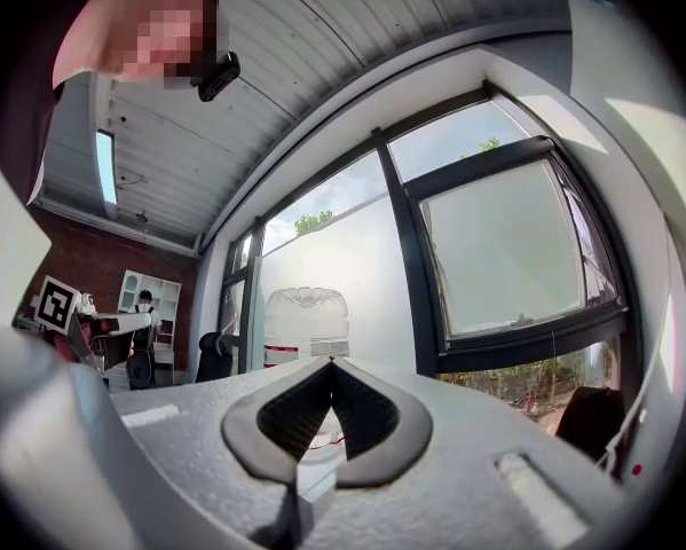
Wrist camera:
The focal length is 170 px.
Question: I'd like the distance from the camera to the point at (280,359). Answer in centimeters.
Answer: 35.4 cm

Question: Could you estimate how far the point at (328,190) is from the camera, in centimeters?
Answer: 138.4 cm

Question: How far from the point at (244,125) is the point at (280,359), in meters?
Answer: 1.937 m

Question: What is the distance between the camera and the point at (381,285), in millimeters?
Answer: 897 mm

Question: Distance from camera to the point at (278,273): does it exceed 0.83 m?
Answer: yep

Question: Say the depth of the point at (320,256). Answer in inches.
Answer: 49.2 in

